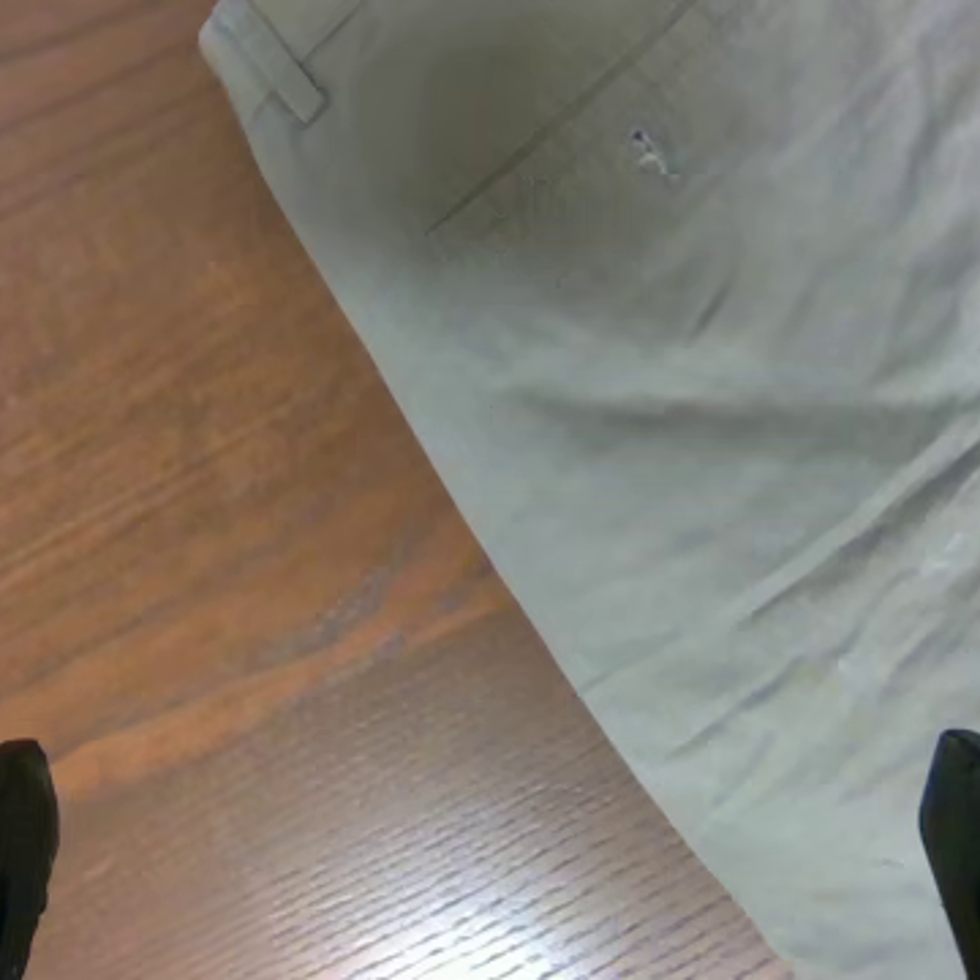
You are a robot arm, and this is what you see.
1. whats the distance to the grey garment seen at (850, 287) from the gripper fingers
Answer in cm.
Around 21.0 centimetres to the grey garment seen at (850, 287).
